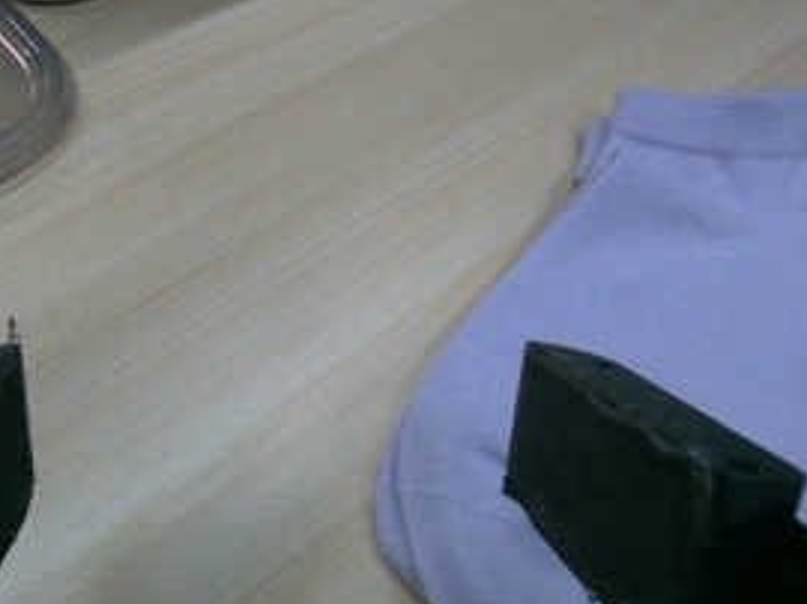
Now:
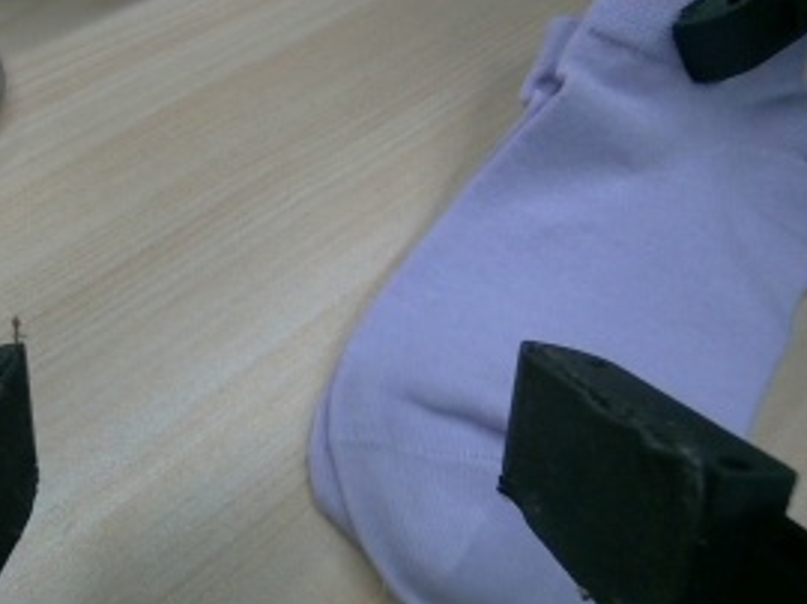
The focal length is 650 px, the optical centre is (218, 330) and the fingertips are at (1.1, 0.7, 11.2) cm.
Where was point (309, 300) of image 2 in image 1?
[380, 311]
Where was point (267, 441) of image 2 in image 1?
[338, 450]
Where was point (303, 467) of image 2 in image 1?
[374, 480]
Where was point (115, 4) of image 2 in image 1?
[183, 17]
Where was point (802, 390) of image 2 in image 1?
out of view
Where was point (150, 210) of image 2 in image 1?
[219, 220]
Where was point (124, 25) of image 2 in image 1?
[191, 39]
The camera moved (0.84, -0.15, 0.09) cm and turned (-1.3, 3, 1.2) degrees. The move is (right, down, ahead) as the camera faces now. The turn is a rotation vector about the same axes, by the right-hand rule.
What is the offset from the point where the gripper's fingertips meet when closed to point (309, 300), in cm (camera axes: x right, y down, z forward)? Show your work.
Match in image 1: (380, 311)
Lens distortion: small
With the camera's turn undone = (380, 311) rotated by (1.3, -3, -1.2) degrees = (344, 294)
Shift in x = 344 - 309 = 35 px
Pixels from centre = 344 - 218 = 126 px
Depth = (focal length * move right - pixels from centre * move ahead) / shift = (650 * 0.84 - 126 * 0.09) / 35 = (546 - 11.34) / 35 = 534.66 / 35 = 15.3 cm
Right of the camera = (x - centre x) * depth / focal length = (309 - 218) * 15.3 / 650 = 2.1 cm
Down from the camera = (y - centre y) * depth / focal length = (300 - 330) * 15.3 / 650 = -0.7 cm
From the fingertips = (right, down, depth) - fingertips = (2.1, -0.7, 15.3) - (1.1, 0.7, 11.2) = (1.0, -1.4, 4.1) cm
Between the fingers? no
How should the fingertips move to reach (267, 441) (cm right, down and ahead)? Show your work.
Match in image 1: (338, 450)
Lens distortion: small
With the camera's turn undone = (338, 450) rotated by (1.3, -3, -1.2) degrees = (305, 432)
Shift in x = 305 - 267 = 38 px
Pixels from centre = 305 - 218 = 87 px
Depth = (focal length * move right - pixels from centre * move ahead) / shift = (650 * 0.84 - 87 * 0.09) / 38 = (546 - 7.83) / 38 = 538.17 / 38 = 14.2 cm
Right of the camera = (x - centre x) * depth / focal length = (267 - 218) * 14.2 / 650 = 1.1 cm
Down from the camera = (y - centre y) * depth / focal length = (441 - 330) * 14.2 / 650 = 2.4 cm
From the fingertips = (right, down, depth) - fingertips = (1.1, 2.4, 14.2) - (1.1, 0.7, 11.2) = (0.0, 1.7, 3.0) cm
Between the fingers? no
